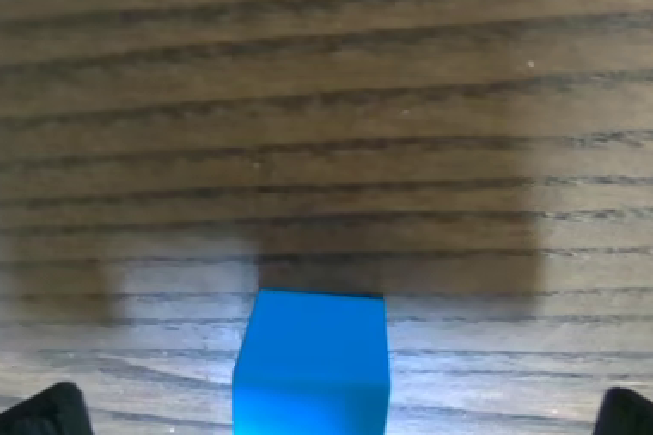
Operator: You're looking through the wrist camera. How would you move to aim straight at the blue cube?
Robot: Left 0.2 in and up 0.3 in.
